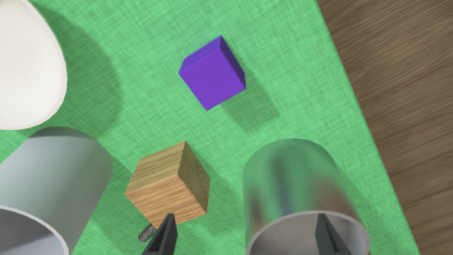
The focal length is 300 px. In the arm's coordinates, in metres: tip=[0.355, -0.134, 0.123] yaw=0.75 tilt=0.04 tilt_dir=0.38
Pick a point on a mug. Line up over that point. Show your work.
Mug: at (288, 193)
Spot straight below the gripper: (240, 120)
Offset right in the image ≈ 0.033 m
Offset up in the image ≈ -0.022 m
Image right, in the arm's axes = (cos(yaw), sin(yaw)) = (cos(0.75), sin(0.75)) = (0.732, 0.682)
Image up, in the arm's axes = (-sin(yaw), cos(yaw)) = (-0.682, 0.732)
Move = offset right × image right + offset up × image up = 0.033 × (0.732, 0.682) + (-0.022) × (-0.682, 0.732) = (0.039, 0.006) m
New position = tip + move = (0.355, -0.134) + (0.039, 0.006) = (0.394, -0.128) m
Length of the move = √(0.039² + 0.006²) = 0.039 m
Lined up before the move (within 0.02 m)? 0.039 ≥ 0.02, so no
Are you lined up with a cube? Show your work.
Cube: at (212, 73)
Spot straight below the gripper: (240, 120)
Offset right in the image ≈ -0.018 m
Offset up in the image ≈ 0.054 m
Image right, in the arm's axes = (cos(yaw), sin(yaw)) = (cos(0.75), sin(0.75)) = (0.732, 0.682)
Image up, in the arm's axes = (-sin(yaw), cos(yaw)) = (-0.682, 0.732)
Move = offset right × image right + offset up × image up = -0.018 × (0.732, 0.682) + 0.054 × (-0.682, 0.732) = (-0.050, 0.027) m
New position = tip + move = (0.355, -0.134) + (-0.050, 0.027) = (0.305, -0.107) m
Length of the move = √((-0.050)² + 0.027²) = 0.057 m
Lined up (within 0.02 m)? 0.057 ≥ 0.02, so no
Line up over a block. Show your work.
Block: at (169, 185)
Spot straight below the gripper: (240, 120)
Offset right in the image ≈ -0.056 m
Offset up in the image ≈ -0.030 m
Image right, in the arm's axes = (cos(yaw), sin(yaw)) = (cos(0.75), sin(0.75)) = (0.732, 0.682)
Image up, in the arm's axes = (-sin(yaw), cos(yaw)) = (-0.682, 0.732)
Move = offset right × image right + offset up × image up = -0.056 × (0.732, 0.682) + (-0.030) × (-0.682, 0.732) = (-0.021, -0.060) m
New position = tip + move = (0.355, -0.134) + (-0.021, -0.060) = (0.334, -0.194) m
Length of the move = √((-0.021)² + (-0.060)²) = 0.064 m
Lined up before the move (within 0.02 m)? 0.064 ≥ 0.02, so no
